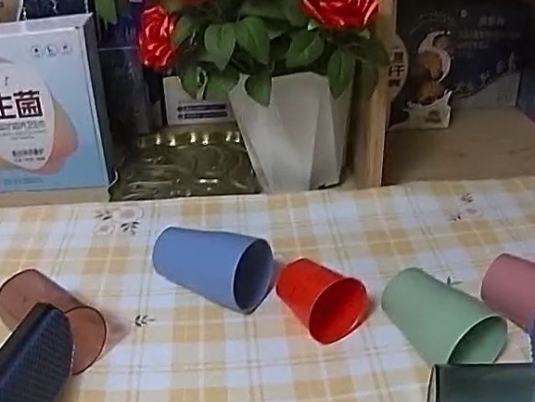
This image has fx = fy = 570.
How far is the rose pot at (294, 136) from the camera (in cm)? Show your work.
Actual span: about 13.1 cm
Edge pixels: (245, 143), (347, 122)
Apparent span = sqrt((347 - 245)^2 + (143 - 122)^2) = 104 px
Depth = focal length * actual span / apparent span = 570 * 13.1 / 104 = 71.8 cm
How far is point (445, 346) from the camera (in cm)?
41.8
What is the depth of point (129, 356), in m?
0.47
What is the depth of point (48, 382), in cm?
9.5
